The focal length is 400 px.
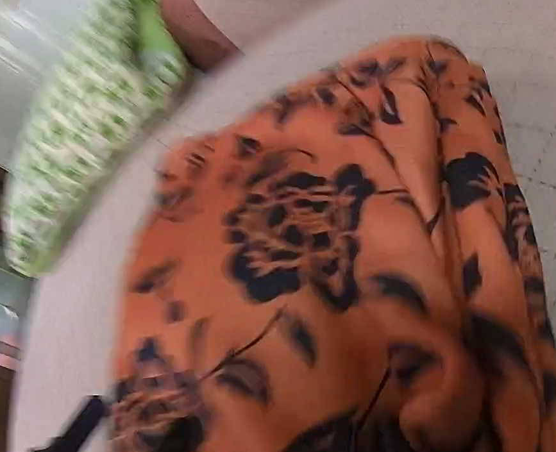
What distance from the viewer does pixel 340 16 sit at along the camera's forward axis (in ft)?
1.387

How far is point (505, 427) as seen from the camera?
7.5 cm

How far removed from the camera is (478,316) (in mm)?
95

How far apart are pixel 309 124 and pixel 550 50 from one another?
17.6 centimetres

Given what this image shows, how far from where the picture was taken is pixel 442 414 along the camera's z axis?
0.256 feet

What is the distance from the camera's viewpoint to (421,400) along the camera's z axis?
0.082 metres

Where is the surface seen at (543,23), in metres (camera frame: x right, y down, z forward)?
(0.181, -0.170, 0.221)

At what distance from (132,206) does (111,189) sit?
0.510 feet

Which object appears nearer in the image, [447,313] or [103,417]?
[447,313]

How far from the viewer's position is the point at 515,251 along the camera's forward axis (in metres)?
0.104

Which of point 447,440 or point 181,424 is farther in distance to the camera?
point 181,424

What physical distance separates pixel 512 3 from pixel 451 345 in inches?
12.48

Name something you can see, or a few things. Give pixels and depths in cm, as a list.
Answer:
- garment [332,234]: 15.2 cm

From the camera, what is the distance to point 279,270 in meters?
0.152

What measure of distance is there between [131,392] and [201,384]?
0.062 meters

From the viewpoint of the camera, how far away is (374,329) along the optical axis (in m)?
0.115

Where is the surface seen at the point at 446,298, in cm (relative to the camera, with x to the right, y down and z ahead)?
(4.8, 2.0, 10.4)

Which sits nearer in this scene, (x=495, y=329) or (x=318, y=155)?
(x=495, y=329)
